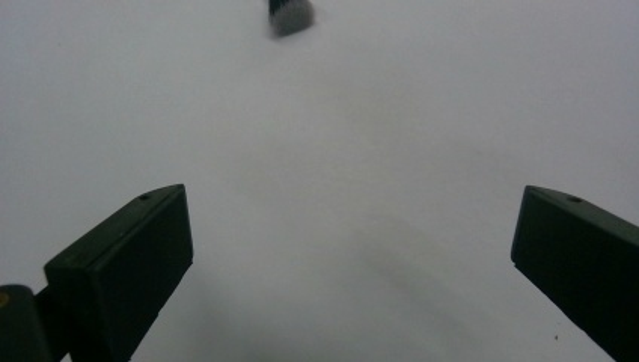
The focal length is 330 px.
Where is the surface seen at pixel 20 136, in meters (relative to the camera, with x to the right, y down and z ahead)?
(-0.188, -0.028, 0.205)

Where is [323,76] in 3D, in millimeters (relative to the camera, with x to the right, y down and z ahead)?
(3, -64, 200)

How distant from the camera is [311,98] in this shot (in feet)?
0.64

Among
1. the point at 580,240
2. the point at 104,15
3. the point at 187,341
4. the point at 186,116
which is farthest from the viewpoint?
the point at 104,15

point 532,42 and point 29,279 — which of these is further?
point 532,42

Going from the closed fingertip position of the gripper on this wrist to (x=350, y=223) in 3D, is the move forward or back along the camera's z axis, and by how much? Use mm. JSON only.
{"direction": "forward", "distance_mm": 55}

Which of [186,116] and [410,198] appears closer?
[410,198]

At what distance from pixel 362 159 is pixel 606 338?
12.5cm

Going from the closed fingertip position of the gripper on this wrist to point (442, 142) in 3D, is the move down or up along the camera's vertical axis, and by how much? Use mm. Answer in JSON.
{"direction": "up", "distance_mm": 27}

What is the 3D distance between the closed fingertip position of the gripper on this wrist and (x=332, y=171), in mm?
67

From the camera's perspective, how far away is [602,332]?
68 millimetres

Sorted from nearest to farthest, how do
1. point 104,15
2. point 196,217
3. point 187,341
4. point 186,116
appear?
point 187,341
point 196,217
point 186,116
point 104,15

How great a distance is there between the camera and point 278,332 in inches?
6.03

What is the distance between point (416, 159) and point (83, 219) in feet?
0.61

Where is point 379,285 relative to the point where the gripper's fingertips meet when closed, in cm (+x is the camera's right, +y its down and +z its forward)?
(2.0, 4.4, 4.3)

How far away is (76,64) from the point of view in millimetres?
221

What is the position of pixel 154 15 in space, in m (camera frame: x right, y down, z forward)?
(-0.116, -0.117, 0.230)

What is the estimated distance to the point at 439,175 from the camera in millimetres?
171

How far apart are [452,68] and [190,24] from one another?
0.17 metres

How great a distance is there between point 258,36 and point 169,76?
6.3 centimetres

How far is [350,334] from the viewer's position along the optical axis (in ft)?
0.49

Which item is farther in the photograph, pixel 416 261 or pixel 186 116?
pixel 186 116

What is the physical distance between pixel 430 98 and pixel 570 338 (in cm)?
13.2

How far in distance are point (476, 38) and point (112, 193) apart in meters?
0.23

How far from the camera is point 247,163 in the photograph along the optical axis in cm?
18.4

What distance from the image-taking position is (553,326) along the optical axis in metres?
0.14

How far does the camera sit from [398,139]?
0.18 metres
